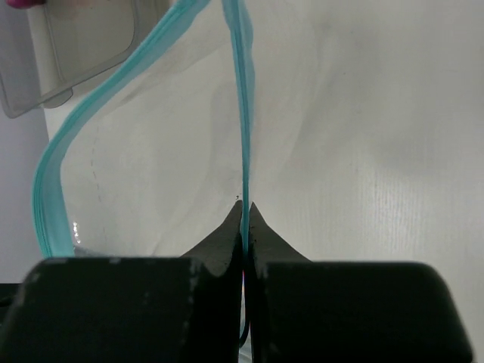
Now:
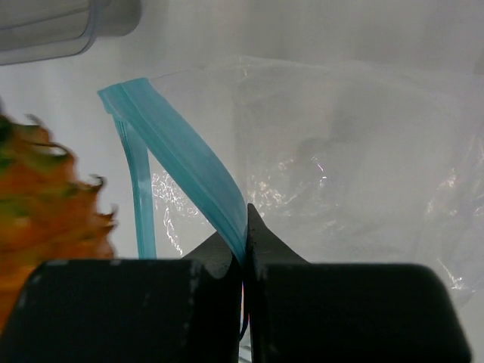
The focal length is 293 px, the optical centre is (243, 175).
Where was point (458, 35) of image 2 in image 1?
out of view
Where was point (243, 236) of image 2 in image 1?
on the gripper
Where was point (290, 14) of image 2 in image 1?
out of view
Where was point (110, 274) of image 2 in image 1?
on the gripper
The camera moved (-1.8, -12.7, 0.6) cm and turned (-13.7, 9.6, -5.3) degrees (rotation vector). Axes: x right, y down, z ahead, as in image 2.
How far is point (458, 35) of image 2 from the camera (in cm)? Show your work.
Same point in image 1: out of view, so can't triangulate
Depth ≈ 22.2 cm
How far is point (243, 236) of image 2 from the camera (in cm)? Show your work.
Same point in image 1: it moves with the camera, so can't triangulate
Depth ≈ 10.1 cm
